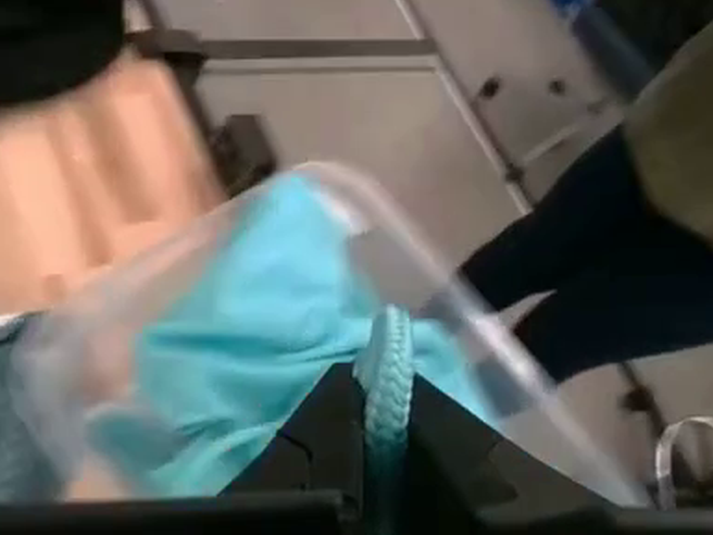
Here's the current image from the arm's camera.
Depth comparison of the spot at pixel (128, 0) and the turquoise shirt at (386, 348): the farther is the spot at pixel (128, 0).
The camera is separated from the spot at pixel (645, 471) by 175.5 cm.
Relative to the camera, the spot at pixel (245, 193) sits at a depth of 44.6 cm.
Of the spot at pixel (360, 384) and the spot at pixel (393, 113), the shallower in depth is the spot at pixel (360, 384).
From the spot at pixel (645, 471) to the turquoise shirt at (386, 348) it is 194.5 cm.
